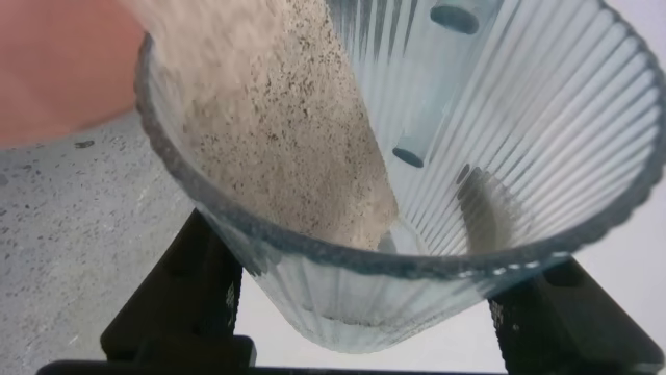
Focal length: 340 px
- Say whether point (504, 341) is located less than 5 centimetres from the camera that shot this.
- no
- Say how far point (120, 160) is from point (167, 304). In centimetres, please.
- 18 centimetres
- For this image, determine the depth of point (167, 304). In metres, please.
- 0.07 metres
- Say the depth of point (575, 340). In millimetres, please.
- 66 millimetres
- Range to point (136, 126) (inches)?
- 8 inches
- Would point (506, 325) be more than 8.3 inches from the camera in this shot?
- no
